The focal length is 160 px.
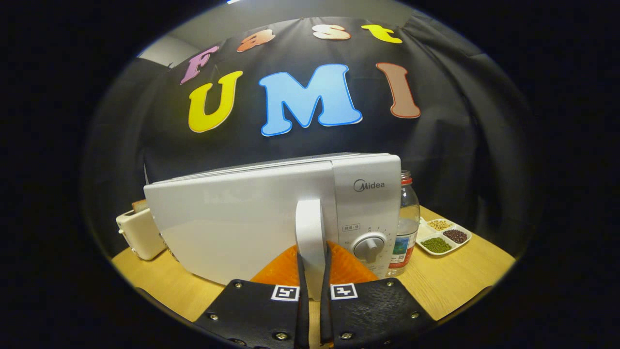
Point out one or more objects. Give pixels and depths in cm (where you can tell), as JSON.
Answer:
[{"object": "clear bottle", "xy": [408, 222]}, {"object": "control panel", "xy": [368, 208], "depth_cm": 15.4}, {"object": "handle", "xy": [310, 233], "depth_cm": 12.2}, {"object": "pale wooden table", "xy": [456, 280]}, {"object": "microwave", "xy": [271, 213], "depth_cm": 15.9}, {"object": "door", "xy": [237, 222], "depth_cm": 16.0}]

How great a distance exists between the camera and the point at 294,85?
1.497 ft

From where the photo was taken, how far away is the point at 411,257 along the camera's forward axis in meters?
0.242

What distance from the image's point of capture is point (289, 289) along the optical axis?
0.068 meters

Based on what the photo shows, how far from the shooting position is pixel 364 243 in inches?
6.11

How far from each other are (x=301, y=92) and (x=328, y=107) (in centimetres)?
11.6

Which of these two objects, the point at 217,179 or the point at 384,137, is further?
the point at 384,137

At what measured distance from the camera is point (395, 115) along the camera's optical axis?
0.456m

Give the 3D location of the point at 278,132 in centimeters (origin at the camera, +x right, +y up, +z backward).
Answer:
(-11.8, 18.2, -49.2)

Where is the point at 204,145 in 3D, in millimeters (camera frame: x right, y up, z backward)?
(-445, 166, -517)

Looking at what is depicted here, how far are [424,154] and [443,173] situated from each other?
121 millimetres

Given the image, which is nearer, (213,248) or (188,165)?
(213,248)

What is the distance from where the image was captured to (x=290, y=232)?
161mm

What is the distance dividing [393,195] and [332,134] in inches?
14.94

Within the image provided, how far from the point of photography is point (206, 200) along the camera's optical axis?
0.157m

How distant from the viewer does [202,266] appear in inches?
7.13

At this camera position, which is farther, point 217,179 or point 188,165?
point 188,165

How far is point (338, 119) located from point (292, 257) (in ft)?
1.544
